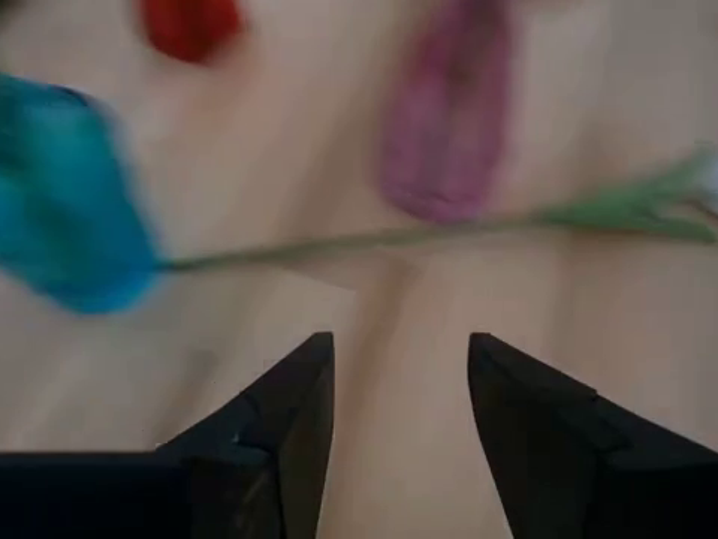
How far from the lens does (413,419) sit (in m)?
0.208

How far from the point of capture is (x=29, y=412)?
205 millimetres

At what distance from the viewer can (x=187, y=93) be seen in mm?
299

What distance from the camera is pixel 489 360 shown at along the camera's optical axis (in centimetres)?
8.9

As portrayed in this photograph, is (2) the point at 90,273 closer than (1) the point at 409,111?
Yes

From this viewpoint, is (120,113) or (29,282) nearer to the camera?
(29,282)

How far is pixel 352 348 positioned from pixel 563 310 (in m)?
0.105

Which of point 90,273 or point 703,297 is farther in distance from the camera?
point 703,297

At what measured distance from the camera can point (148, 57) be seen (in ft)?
1.029

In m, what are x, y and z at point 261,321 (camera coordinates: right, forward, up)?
(-0.046, 0.228, -0.024)

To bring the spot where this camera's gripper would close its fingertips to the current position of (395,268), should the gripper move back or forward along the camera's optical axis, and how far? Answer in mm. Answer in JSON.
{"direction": "forward", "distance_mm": 134}

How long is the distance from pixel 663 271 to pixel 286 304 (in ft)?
0.634

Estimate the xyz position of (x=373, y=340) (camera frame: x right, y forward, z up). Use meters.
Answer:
(0.007, 0.225, -0.033)

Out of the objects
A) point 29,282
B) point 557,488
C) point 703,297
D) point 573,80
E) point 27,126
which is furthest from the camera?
point 573,80

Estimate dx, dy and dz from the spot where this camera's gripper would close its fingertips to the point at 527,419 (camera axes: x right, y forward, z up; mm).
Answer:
(16, -34, -4)

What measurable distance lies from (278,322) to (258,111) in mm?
139

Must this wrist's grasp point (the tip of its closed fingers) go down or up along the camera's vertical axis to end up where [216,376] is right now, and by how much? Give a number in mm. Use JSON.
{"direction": "down", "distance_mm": 27}

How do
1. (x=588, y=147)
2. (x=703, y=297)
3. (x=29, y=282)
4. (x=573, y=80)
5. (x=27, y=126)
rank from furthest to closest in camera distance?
(x=573, y=80) > (x=588, y=147) > (x=703, y=297) > (x=29, y=282) > (x=27, y=126)

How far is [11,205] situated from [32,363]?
0.254ft

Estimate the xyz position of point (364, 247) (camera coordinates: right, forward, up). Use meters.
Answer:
(0.003, 0.249, 0.011)

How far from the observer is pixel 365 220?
0.257m

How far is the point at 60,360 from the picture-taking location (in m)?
0.217

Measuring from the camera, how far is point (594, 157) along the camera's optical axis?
0.931ft

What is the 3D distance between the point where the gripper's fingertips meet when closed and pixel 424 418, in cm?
10.9

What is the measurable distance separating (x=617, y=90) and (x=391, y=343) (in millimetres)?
232

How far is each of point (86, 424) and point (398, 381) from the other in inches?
5.29

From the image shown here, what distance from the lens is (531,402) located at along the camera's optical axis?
7.4 cm
